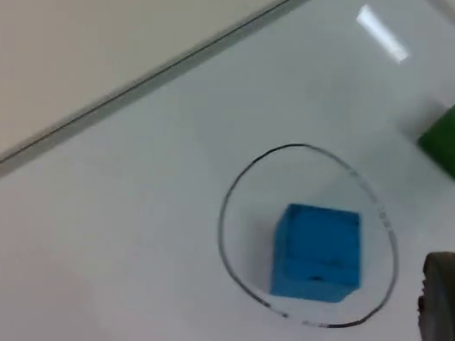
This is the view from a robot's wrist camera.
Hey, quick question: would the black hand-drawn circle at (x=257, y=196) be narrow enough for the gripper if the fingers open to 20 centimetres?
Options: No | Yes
Yes

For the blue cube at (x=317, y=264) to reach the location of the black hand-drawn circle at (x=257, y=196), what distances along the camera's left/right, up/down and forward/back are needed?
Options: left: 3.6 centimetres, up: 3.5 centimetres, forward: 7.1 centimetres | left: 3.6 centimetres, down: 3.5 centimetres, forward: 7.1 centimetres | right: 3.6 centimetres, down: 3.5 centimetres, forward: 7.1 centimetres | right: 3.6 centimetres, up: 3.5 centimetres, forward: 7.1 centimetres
left: 3.6 centimetres, up: 3.5 centimetres, forward: 7.1 centimetres

